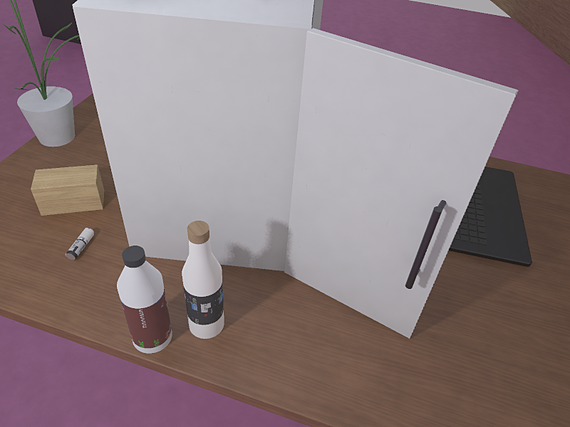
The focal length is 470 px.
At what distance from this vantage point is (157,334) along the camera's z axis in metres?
0.739

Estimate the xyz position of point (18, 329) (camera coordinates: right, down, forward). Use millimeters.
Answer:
(-1012, 443, 1795)

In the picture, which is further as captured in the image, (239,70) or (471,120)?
(239,70)

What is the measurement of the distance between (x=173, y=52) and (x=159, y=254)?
0.415 m

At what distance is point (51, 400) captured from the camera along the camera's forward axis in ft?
5.269

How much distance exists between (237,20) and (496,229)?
0.720m

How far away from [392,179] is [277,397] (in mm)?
373

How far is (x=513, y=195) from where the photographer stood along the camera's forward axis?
43.52 inches

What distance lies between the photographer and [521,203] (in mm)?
1105

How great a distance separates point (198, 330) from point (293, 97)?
40.4 cm

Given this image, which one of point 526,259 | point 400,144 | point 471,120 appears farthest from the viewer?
point 526,259

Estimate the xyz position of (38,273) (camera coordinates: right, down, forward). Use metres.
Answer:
(-0.454, 0.111, 0.868)

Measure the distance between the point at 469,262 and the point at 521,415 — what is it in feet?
1.026

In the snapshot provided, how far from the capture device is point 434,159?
1.939 feet

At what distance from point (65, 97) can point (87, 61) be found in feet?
1.778

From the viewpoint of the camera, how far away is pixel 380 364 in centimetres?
77.5

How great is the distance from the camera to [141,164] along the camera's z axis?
76.0 cm

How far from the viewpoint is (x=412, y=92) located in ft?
1.830

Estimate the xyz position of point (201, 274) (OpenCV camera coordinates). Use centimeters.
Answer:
(-12.1, 8.9, 68.8)

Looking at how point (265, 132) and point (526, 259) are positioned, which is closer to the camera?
point (265, 132)

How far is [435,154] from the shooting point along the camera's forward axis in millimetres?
586

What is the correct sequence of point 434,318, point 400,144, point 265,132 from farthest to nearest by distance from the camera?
point 434,318 > point 265,132 > point 400,144
